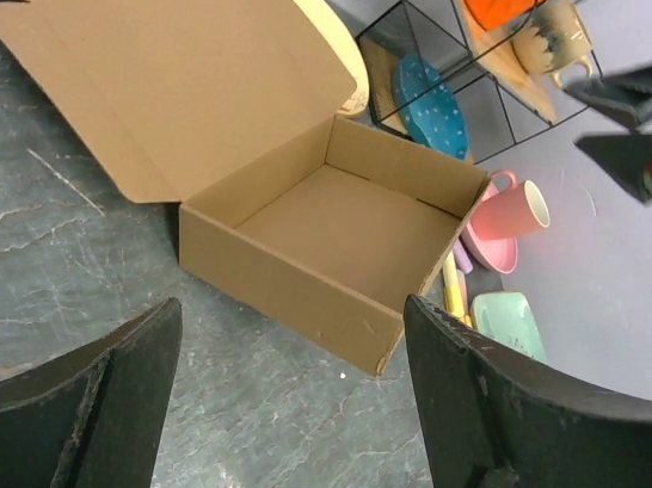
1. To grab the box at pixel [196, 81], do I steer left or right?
Left!
